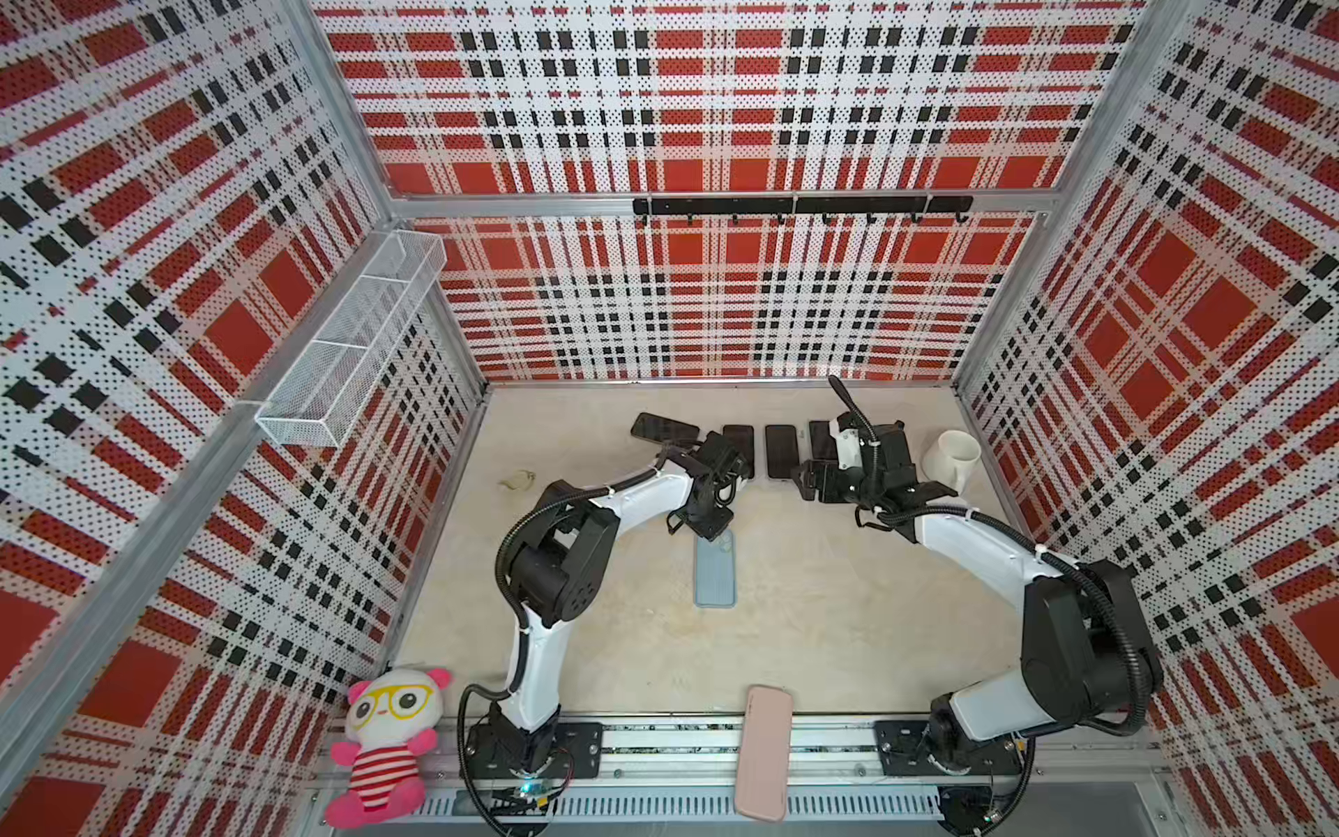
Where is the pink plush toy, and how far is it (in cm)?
(395, 714), 71.7 cm
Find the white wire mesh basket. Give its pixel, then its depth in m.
(339, 370), 0.728 m
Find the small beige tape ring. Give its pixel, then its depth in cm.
(523, 478), 104.5 cm
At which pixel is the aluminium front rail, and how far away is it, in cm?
(654, 766), 74.0 cm
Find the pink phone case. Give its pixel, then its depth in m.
(767, 723), 0.759 m
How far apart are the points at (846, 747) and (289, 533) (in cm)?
85.2
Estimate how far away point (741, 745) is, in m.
0.743
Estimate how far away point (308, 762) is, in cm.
73.5
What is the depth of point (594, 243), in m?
0.995
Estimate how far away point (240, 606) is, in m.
0.630
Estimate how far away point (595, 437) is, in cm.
113.3
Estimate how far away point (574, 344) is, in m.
1.204
